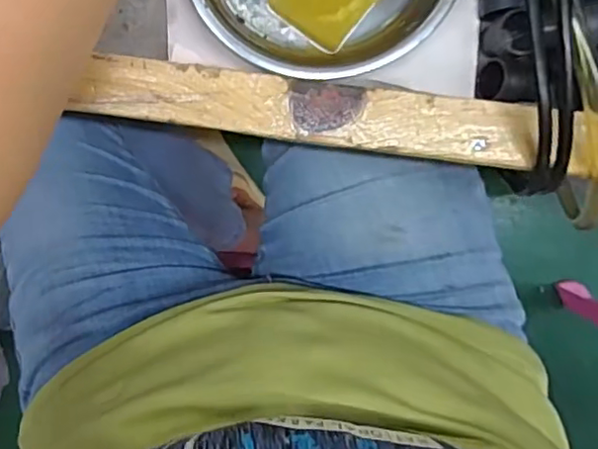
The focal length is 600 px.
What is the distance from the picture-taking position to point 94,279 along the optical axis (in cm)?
42.1

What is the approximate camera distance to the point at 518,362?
0.436 meters

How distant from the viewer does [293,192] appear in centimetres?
45.2

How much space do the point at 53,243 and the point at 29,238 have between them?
0.026 meters

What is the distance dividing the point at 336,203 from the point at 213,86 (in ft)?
0.570

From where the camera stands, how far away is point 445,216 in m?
0.425

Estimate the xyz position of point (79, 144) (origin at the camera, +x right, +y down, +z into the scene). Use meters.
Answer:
(-0.182, -0.066, 0.471)

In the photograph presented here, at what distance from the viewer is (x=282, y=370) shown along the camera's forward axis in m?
0.342

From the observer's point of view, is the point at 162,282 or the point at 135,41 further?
the point at 162,282

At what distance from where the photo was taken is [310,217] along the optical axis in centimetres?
44.2

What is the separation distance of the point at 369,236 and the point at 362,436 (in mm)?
170

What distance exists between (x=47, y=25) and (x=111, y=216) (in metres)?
0.267

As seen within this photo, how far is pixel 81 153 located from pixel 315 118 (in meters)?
0.259

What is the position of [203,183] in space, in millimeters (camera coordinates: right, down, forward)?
(-114, -48, 695)

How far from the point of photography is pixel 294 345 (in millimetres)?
353

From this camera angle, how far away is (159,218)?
18.55 inches

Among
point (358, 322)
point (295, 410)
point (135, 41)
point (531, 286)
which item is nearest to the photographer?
point (135, 41)

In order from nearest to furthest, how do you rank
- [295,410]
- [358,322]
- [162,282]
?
[295,410] → [358,322] → [162,282]

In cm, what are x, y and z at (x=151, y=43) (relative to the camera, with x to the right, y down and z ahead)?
(-7.4, -9.2, 28.8)

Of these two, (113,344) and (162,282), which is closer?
(113,344)

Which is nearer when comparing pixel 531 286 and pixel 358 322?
pixel 358 322

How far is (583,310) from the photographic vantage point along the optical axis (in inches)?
38.83
